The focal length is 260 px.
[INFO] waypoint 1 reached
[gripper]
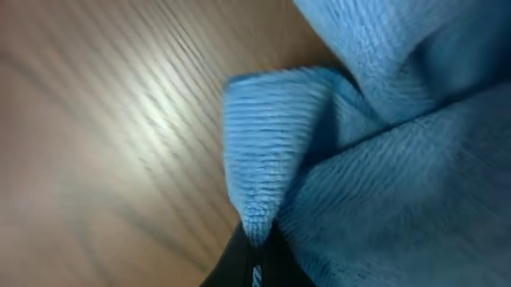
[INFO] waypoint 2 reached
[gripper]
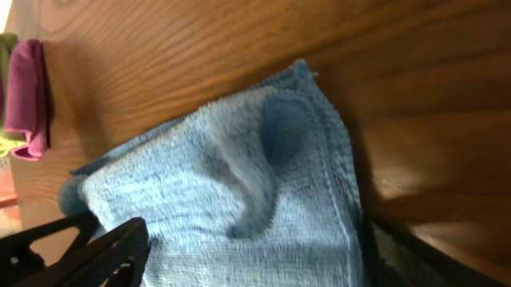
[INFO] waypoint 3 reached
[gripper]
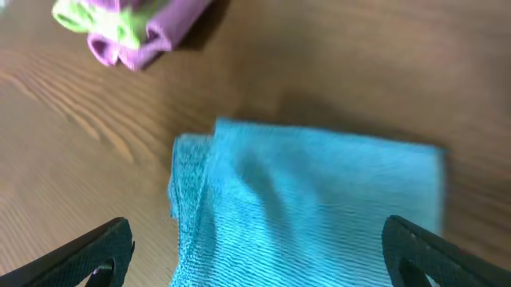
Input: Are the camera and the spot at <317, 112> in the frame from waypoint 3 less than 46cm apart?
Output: yes
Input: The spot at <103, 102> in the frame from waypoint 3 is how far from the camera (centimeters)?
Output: It's about 29.3cm away.
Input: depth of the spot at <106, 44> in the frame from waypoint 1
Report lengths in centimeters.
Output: It's roughly 11.4cm from the lens.
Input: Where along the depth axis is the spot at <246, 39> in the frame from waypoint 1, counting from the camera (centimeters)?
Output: About 10.4cm.
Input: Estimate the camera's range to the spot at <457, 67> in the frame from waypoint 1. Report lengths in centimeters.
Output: Estimated at 9.6cm.
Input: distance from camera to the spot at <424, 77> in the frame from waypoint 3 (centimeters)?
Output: The spot at <424, 77> in the frame from waypoint 3 sits about 17.5cm away.
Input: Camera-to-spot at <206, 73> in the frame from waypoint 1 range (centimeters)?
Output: Somewhere near 11.1cm.
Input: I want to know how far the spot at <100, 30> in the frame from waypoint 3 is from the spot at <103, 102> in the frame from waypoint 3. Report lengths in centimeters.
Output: Looks like 7.7cm.
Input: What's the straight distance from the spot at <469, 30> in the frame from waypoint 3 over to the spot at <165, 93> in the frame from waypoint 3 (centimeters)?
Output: I'd say 25.1cm.
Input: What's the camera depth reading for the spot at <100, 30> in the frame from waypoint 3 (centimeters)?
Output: Maybe 26.6cm.
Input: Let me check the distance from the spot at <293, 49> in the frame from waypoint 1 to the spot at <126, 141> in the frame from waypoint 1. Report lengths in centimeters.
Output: Best guess: 9.1cm.
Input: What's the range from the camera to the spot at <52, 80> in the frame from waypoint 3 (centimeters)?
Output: Depth: 34.9cm.
